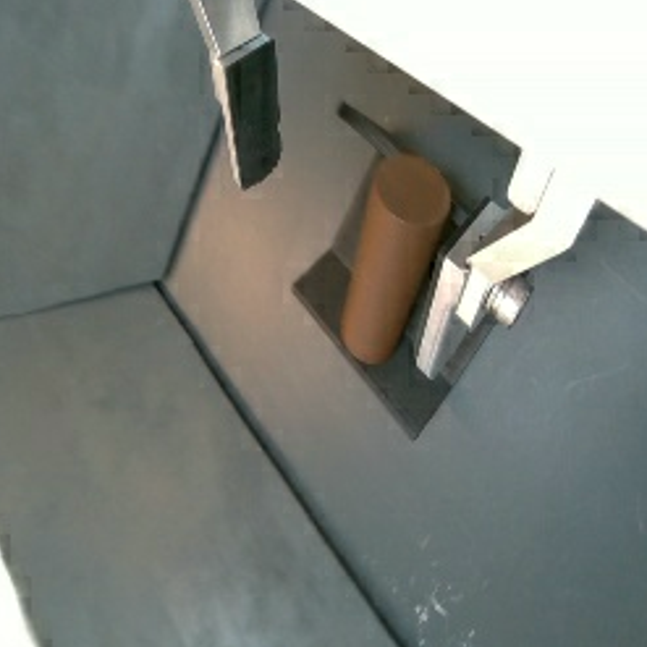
Question: What is the depth value of the point at (98, 472)?
Answer: About 14.0 in.

Question: What distance separates the point at (85, 19) from the camera?
Answer: About 12.6 in.

Question: distance from camera to the point at (315, 378)?
Answer: About 13.5 in.

Question: What's the range from the camera to the point at (113, 95)?
Answer: About 13.5 in.

